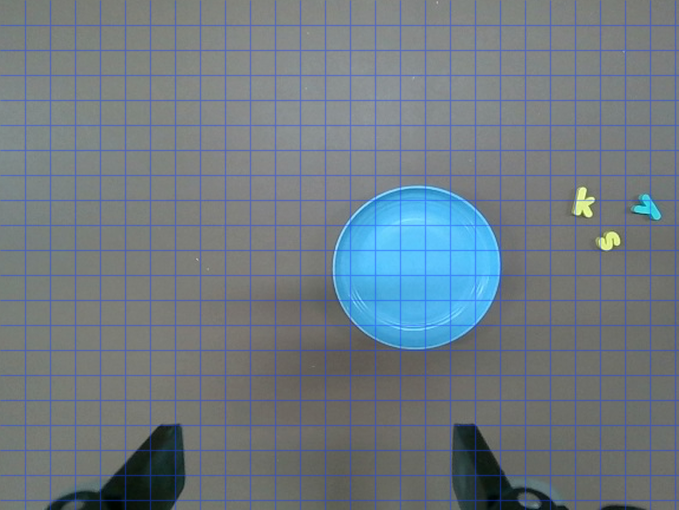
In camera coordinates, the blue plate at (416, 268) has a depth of 0.556 metres.
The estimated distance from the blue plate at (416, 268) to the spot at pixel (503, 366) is 0.172 metres.
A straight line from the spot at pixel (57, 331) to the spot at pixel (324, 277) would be 0.366 metres long.
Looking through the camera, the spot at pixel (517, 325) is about 0.566 metres away.
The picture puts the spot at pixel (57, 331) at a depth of 0.610 metres.
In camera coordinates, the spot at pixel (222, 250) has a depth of 0.577 metres.
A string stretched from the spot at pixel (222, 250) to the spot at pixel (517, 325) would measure 0.381 metres.
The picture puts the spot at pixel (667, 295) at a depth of 0.547 metres.
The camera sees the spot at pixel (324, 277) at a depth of 0.573 metres.
